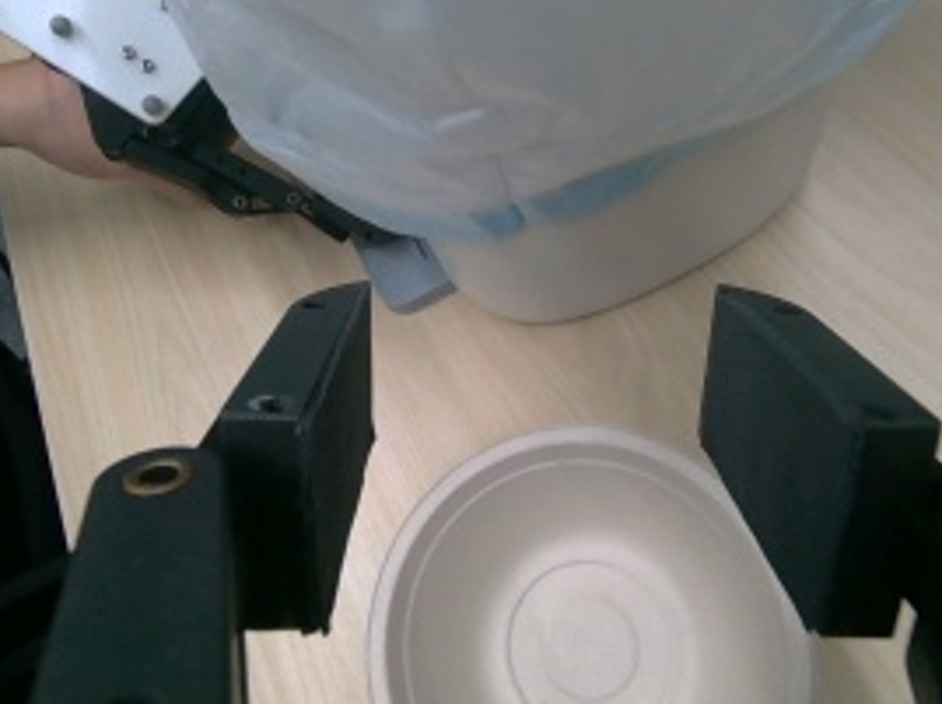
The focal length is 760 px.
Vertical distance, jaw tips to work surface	0.197 m
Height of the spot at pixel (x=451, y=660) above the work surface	0.017 m
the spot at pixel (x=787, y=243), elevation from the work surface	0.000 m
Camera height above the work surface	0.298 m
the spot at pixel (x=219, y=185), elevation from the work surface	0.068 m
